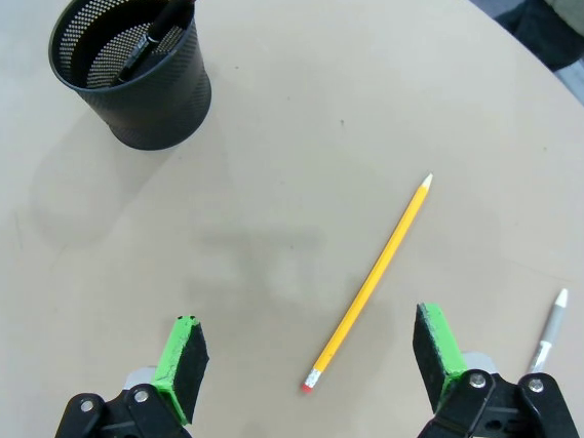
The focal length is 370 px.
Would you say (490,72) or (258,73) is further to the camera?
(490,72)

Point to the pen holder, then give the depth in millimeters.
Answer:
(144, 96), 169 millimeters

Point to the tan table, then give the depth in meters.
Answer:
(283, 185), 0.252 meters

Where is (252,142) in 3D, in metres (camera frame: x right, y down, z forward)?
(-0.027, -0.054, 0.254)

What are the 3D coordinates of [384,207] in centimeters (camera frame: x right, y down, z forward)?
(6.5, -0.8, 25.8)

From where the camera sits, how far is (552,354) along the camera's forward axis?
0.262m

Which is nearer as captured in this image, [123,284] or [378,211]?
[123,284]

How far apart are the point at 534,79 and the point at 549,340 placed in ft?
0.807

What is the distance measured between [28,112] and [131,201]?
0.127m

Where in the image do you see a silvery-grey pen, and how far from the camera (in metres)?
[549, 331], 0.256 metres

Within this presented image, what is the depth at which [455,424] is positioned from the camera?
0.230 ft

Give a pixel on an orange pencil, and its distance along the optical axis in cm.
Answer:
(375,277), 24.7 cm

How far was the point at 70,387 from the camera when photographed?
21.7cm

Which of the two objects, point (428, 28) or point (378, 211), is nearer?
point (378, 211)

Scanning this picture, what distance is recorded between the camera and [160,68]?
0.511ft

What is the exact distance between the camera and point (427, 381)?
0.107m

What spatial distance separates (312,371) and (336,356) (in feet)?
0.065

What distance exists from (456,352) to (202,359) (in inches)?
3.45

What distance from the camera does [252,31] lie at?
265 mm

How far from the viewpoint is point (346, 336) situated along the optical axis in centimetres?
24.4

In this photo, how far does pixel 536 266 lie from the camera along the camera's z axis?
26.8 cm
